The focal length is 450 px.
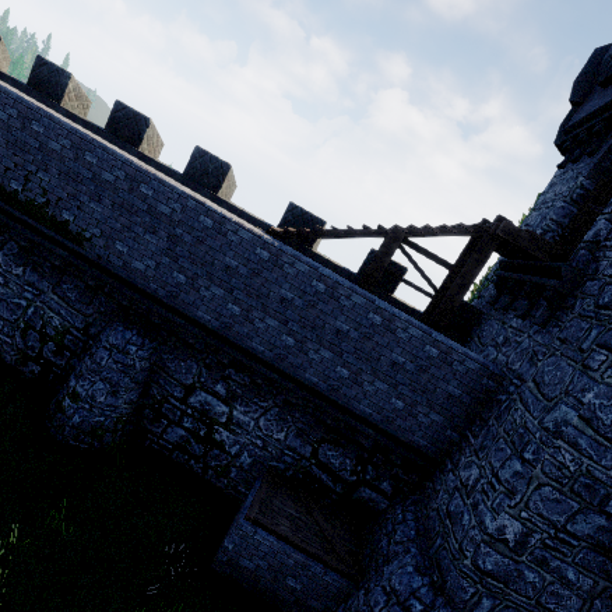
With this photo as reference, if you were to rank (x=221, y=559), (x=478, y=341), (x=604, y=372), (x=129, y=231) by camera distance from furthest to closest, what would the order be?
(x=478, y=341) > (x=129, y=231) > (x=221, y=559) > (x=604, y=372)

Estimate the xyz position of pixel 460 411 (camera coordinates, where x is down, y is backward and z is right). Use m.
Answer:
(2.50, -10.34, 3.63)

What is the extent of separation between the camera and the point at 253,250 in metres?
10.6

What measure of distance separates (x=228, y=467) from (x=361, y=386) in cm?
441

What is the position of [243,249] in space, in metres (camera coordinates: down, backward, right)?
(-1.29, -10.59, -1.45)

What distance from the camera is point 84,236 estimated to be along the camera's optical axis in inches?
436

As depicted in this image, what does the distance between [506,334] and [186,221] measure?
333 inches

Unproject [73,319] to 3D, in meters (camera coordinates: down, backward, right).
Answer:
(0.39, -11.95, -6.20)

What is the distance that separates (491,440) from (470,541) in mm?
2108

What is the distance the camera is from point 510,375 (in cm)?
991

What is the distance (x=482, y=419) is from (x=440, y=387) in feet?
3.75

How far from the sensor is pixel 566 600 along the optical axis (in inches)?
291

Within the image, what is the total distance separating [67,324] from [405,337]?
8.86 metres

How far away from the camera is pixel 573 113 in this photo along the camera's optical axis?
1543 cm

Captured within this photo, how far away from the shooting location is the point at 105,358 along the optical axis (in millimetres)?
10981

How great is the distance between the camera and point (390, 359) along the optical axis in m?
10.4

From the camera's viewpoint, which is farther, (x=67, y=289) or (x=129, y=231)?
(x=67, y=289)

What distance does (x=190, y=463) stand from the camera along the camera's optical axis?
12.0 meters

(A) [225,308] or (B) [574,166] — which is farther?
(B) [574,166]

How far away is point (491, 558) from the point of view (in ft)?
24.6

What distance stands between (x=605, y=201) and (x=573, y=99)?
5286mm

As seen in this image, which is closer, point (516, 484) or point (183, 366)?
point (516, 484)

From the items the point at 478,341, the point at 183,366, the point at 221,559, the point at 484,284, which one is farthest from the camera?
the point at 484,284
